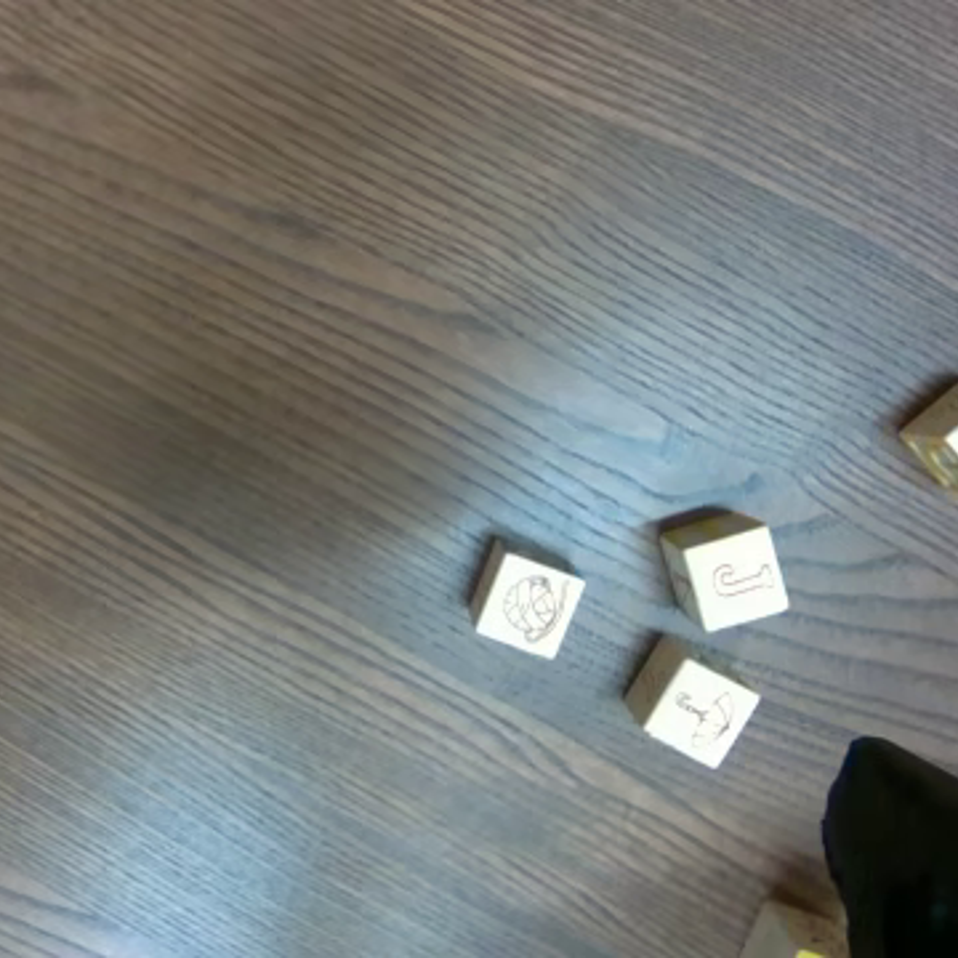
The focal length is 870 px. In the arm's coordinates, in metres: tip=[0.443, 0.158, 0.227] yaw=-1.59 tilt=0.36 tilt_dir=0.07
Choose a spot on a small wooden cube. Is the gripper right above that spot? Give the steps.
Small wooden cube: pixel (719, 549)
Where the gripper would land: (385, 512)
Offset right in the image: about 0.112 m
Offset up in the image: about -0.007 m
Image right, in the arm's axes = (cos(yaw), sin(yaw)) = (cos(-1.59), sin(-1.59)) = (-0.019, -1.000)
Image up, in the arm's axes = (-sin(yaw), cos(yaw)) = (1.000, -0.019)
Move = offset right * image right + offset up * image up = 0.112 * (-0.019, -1.000) + (-0.007) * (1.000, -0.019) = (-0.009, -0.112) m
Target = tip + move = (0.443, 0.158) + (-0.009, -0.112) = (0.434, 0.046) m
Distance to move = sqrt((-0.009)^2 + (-0.112)^2) = 0.112 m
Lined up (within 0.02 m)? 0.112 >= 0.02, so no
